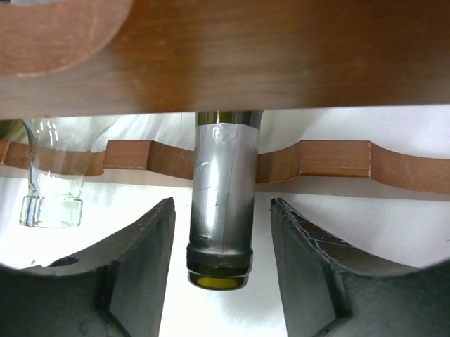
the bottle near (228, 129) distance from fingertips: 4.2 cm
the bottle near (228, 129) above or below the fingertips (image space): above
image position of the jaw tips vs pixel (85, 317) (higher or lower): higher
